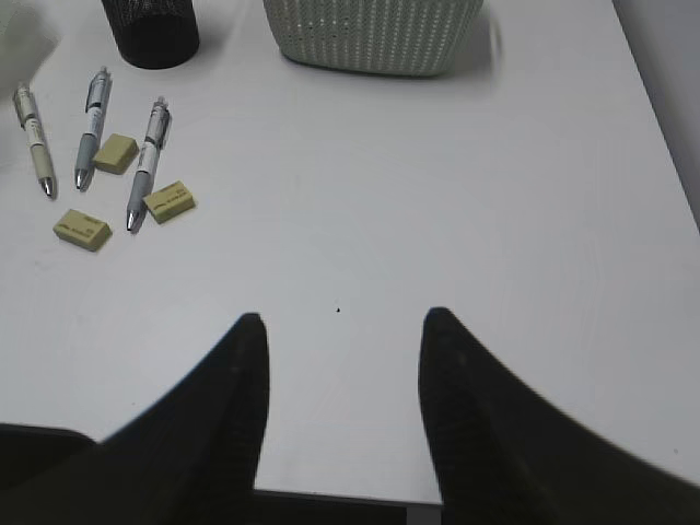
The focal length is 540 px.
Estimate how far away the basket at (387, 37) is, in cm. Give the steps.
Real size ≈ 16.9 cm
Edges: (275, 38), (462, 38)
Size in the image = 462 - 275 = 187 px
Distance from the camera = focal length * real size / size in the image = 540 * 16.9 / 187 = 48.8 cm
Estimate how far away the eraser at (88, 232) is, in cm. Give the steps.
Real size ≈ 3.5 cm
Edges: (60, 221), (105, 240)
Size in the image = sqrt((105 - 60)^2 + (240 - 221)^2) = 49 px
Distance from the camera = focal length * real size / size in the image = 540 * 3.5 / 49 = 38.6 cm
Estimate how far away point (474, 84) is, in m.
0.512
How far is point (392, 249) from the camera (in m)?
0.399
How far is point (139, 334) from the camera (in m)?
0.353
